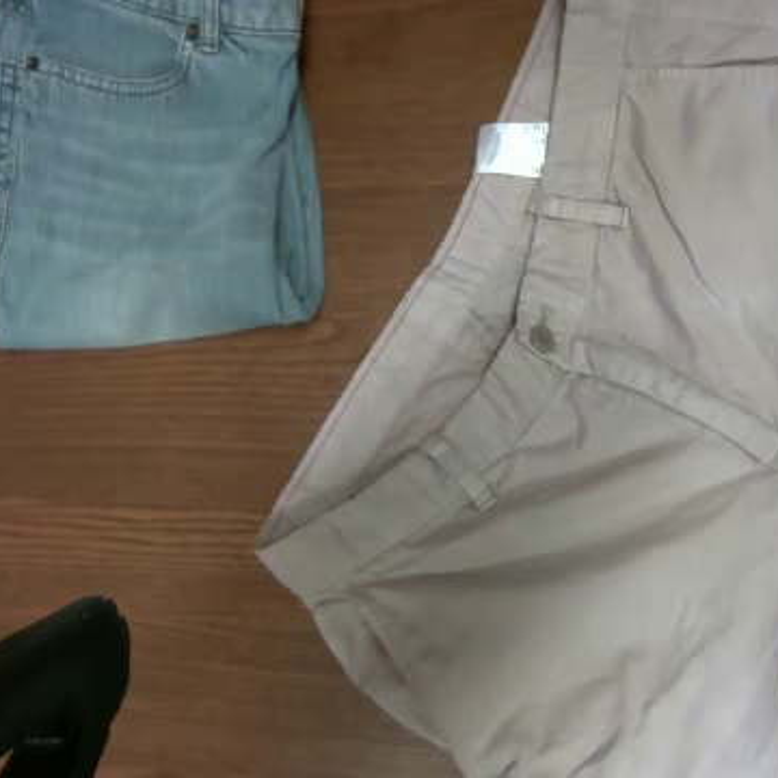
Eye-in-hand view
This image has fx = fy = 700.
1. Is the claim 'the denim shorts seen at (143,176) is not on the right side of the photo' correct?
yes
2. To remove the part of the cloth seen at (753,385) from the shot by discarding one half, right or left, which half goes?
right
